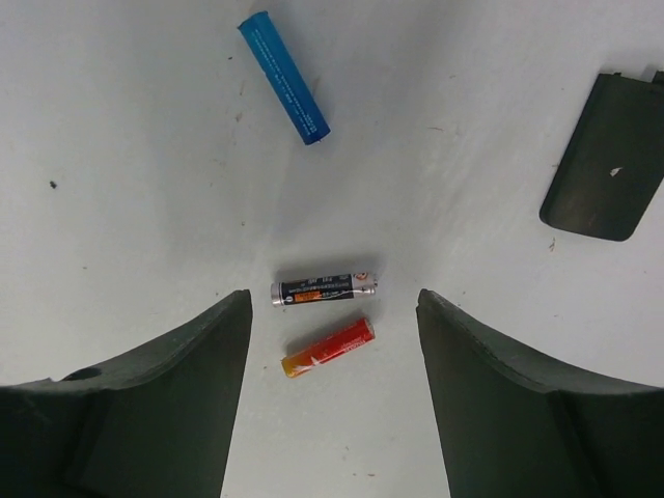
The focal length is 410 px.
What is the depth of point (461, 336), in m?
0.097
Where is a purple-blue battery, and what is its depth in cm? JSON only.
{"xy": [259, 31], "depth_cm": 12.5}
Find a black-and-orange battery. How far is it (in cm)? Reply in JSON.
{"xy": [349, 285], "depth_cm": 16.6}
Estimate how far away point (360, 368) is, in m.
0.191
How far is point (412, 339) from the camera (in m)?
0.185
